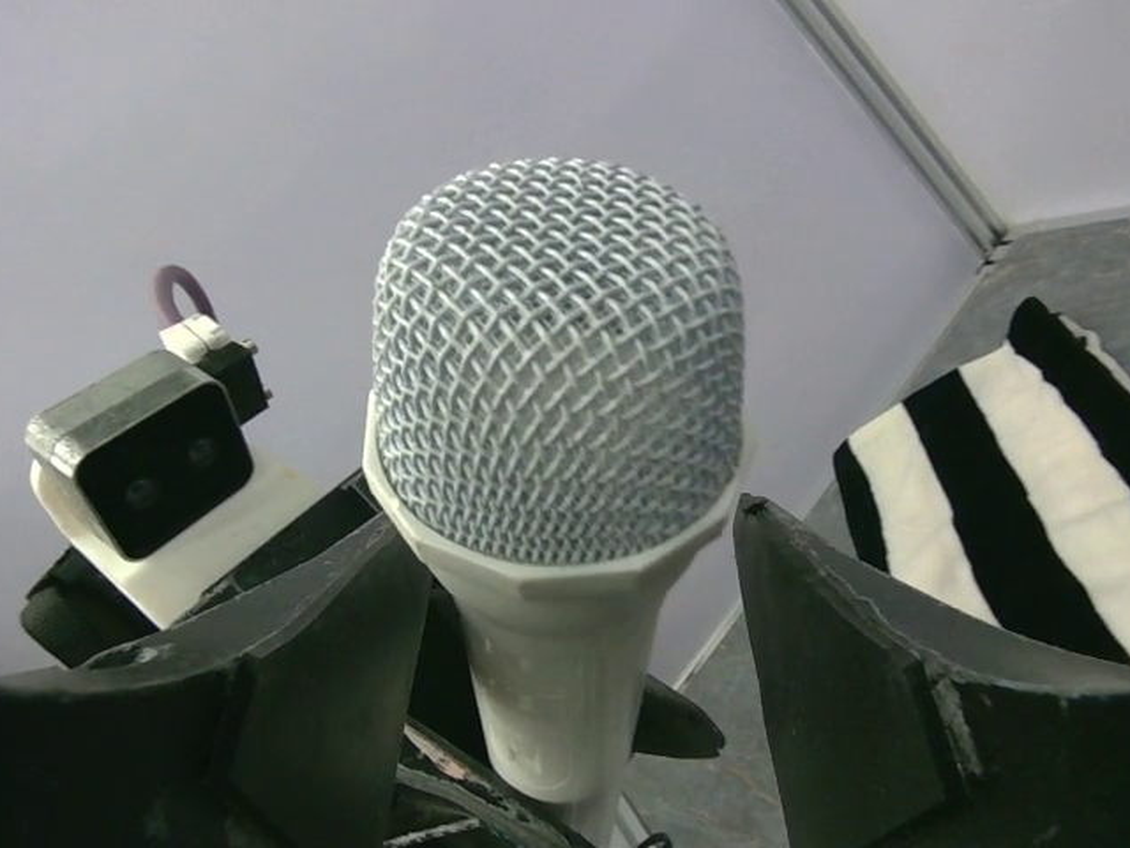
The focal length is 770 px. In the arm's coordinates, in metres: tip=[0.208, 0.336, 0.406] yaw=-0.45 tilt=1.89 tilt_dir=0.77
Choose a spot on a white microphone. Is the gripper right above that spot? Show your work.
White microphone: at (557, 354)
Spot straight below the gripper: below the image
Offset right in the image ~ 0.035 m
Offset up in the image ~ -0.054 m (measured parallel to the ground, though from here the point appears above the landing spot)
Image right, in the arm's axes = (cos(yaw), sin(yaw)) = (cos(-0.45), sin(-0.45)) = (0.900, -0.435)
Image up, in the arm's axes = (-sin(yaw), cos(yaw)) = (0.435, 0.900)
Move = offset right * image right + offset up * image up = 0.035 * (0.900, -0.435) + (-0.054) * (0.435, 0.900) = (0.008, -0.064) m
New position = tip + move = (0.208, 0.336) + (0.008, -0.064) = (0.216, 0.272) m
Length of the move = sqrt(0.008**2 + (-0.064)**2) = 0.064 m
Lined up (within 0.02 m)? 0.064 >= 0.02, so no
